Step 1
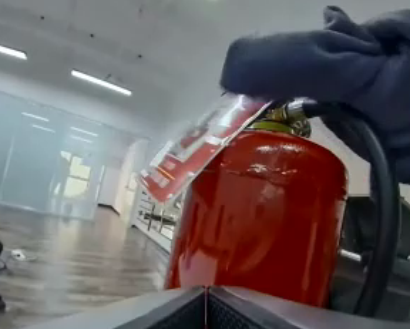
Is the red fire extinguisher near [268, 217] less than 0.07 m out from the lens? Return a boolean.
False
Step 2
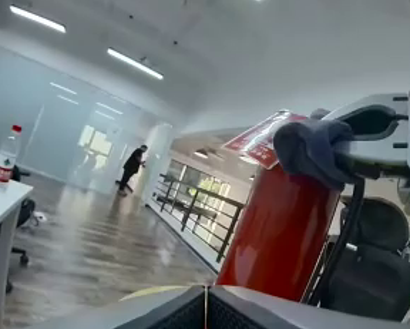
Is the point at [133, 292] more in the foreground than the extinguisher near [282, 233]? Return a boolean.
False
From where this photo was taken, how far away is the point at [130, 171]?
4.83 m.
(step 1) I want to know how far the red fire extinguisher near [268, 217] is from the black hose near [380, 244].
Looks like 0.07 m.
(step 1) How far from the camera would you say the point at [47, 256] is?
About 2.08 m from the camera.
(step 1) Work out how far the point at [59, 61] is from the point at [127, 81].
It's about 1.69 m.
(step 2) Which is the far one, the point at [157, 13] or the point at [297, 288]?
My answer is the point at [157, 13].
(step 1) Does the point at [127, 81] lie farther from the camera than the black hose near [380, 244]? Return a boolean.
True
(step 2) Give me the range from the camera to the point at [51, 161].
The depth is 4.23 m.
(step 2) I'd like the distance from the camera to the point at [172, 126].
It's roughly 5.60 m from the lens.
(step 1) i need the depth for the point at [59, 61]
About 4.22 m.
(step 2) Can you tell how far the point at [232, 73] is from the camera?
Somewhere near 4.27 m.
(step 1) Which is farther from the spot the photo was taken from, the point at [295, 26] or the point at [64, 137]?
That's the point at [64, 137].
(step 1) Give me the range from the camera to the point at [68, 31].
The point at [68, 31] sits about 3.57 m away.
